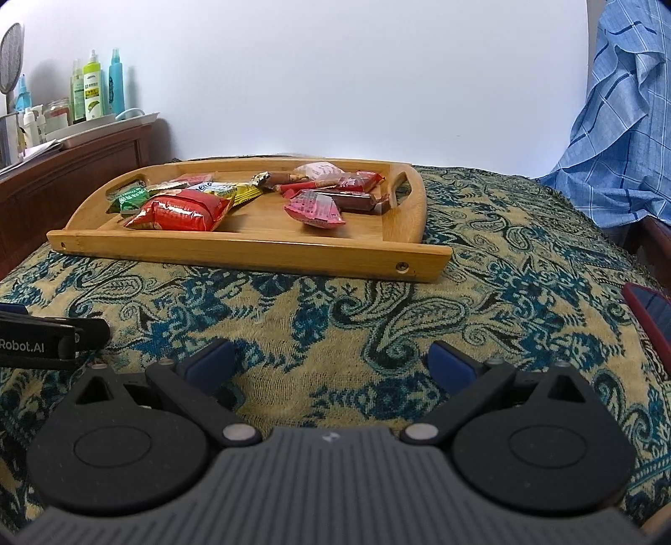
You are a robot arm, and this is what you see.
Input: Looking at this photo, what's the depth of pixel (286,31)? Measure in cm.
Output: about 50.1 centimeters
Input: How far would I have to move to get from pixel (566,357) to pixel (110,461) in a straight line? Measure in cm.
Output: about 20.3 centimeters
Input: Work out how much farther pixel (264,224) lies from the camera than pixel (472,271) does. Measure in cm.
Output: about 4.5 centimeters
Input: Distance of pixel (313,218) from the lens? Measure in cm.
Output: about 22.4 centimeters
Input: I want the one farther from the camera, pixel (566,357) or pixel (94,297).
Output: pixel (94,297)
